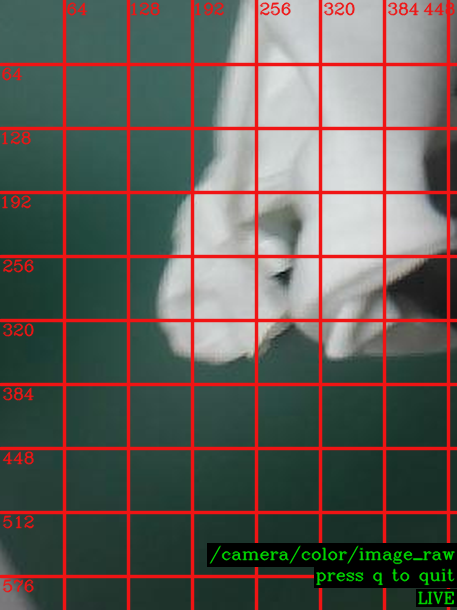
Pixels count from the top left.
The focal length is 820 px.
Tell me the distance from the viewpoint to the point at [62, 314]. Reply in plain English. The distance between the lens and the point at [62, 314] is 56.8 cm.
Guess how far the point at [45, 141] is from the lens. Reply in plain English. The z-distance from the camera to the point at [45, 141] is 54.5 cm.
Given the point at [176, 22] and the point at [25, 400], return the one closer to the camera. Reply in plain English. Between the point at [176, 22] and the point at [25, 400], the one closer to the camera is the point at [176, 22].
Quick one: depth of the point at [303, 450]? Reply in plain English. The point at [303, 450] has a depth from the camera of 51.7 cm.
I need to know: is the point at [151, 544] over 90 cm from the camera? No.
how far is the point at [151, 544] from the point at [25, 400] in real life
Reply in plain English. The distance from the point at [25, 400] to the point at [151, 544] is 13.4 cm.
